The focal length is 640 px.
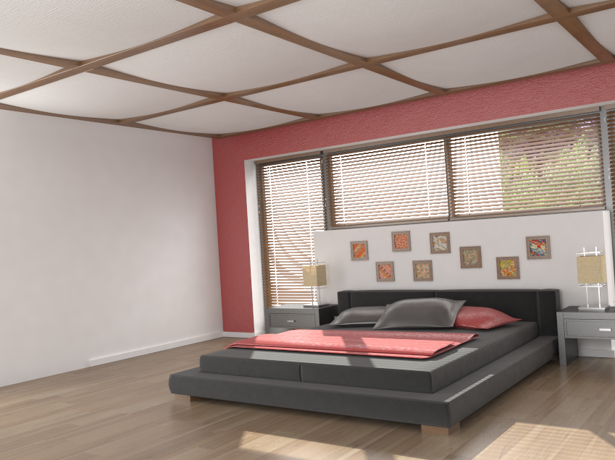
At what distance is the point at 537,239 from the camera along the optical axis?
5523 millimetres

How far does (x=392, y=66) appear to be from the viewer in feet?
16.0

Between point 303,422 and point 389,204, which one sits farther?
point 389,204

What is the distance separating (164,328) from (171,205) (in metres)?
1.39

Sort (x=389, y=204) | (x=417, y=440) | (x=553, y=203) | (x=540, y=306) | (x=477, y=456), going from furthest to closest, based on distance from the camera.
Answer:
(x=389, y=204) > (x=553, y=203) > (x=540, y=306) > (x=417, y=440) > (x=477, y=456)

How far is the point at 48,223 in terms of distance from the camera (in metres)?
6.04

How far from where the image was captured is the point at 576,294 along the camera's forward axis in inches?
211

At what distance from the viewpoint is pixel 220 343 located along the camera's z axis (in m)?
7.26

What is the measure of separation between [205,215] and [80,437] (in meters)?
4.11

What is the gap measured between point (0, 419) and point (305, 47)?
129 inches

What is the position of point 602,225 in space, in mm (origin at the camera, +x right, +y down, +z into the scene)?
(2408, -38, 5221)

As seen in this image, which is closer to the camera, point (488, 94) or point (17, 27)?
point (17, 27)

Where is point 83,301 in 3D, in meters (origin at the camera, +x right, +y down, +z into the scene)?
(-2.19, 0.70, 6.29)

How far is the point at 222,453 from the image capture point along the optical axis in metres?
3.39

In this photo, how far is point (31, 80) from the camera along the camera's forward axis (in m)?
4.63

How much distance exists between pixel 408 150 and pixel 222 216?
2503 mm

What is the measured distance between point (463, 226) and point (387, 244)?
81cm

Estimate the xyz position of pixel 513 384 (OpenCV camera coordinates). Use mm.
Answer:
(1385, 1037, 4289)

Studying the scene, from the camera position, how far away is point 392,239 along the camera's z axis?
250 inches

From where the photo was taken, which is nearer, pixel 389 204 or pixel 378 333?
pixel 378 333

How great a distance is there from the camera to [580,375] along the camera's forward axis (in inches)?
183

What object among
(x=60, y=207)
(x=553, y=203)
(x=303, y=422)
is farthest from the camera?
(x=60, y=207)

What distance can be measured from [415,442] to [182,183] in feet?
15.9
